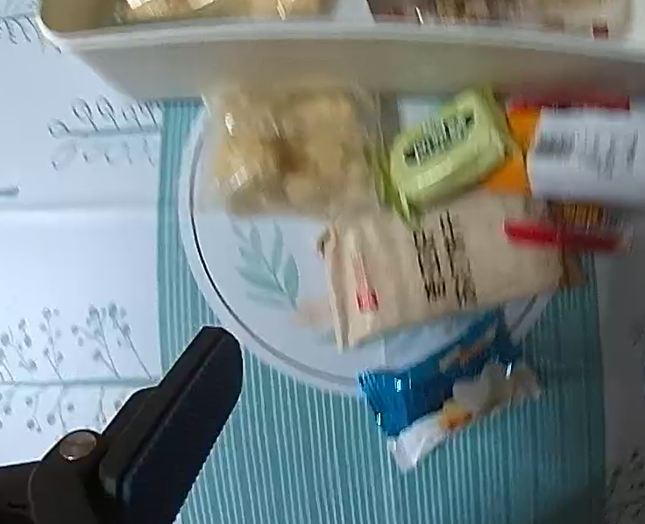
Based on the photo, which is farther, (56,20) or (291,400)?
(291,400)

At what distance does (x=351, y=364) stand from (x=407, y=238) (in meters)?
0.068

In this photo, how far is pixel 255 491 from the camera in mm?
259

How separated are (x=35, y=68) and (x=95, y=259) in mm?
121

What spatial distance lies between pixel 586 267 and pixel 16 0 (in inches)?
15.16

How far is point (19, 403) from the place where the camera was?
25.9 centimetres

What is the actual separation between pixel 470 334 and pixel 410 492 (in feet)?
0.294

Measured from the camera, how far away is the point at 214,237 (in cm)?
26.8

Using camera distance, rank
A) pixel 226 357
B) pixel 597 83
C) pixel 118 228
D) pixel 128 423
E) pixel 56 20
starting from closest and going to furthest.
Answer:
pixel 128 423 < pixel 226 357 < pixel 56 20 < pixel 597 83 < pixel 118 228

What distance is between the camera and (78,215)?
268 millimetres

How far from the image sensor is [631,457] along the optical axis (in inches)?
10.37

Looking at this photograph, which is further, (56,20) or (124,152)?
(124,152)

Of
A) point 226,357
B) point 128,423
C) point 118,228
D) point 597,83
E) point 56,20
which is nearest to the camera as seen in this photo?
point 128,423

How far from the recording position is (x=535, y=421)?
0.264 metres

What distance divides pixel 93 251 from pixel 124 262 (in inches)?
0.76

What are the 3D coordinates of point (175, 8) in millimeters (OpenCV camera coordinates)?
(-70, -109, 217)

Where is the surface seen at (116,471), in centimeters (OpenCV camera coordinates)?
(-3.3, 3.2, 7.4)

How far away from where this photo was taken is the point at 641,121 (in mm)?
202

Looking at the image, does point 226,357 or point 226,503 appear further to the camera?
point 226,503

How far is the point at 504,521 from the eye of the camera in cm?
25.9

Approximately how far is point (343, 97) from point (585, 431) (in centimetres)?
22.0

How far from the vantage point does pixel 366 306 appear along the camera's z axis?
9.98 inches

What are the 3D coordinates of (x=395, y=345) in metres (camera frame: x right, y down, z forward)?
(0.035, 0.042, 0.266)
